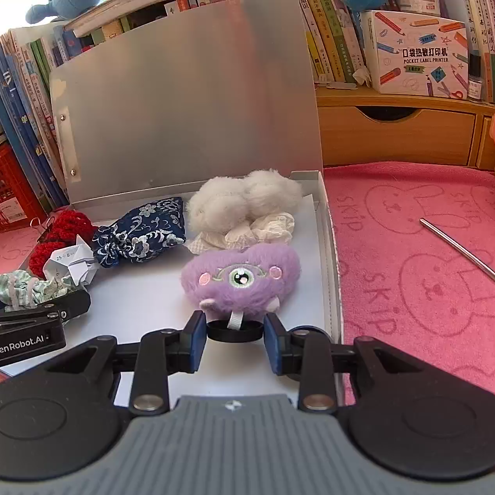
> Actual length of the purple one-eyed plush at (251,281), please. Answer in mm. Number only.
76
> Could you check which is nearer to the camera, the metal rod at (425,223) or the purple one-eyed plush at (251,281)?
purple one-eyed plush
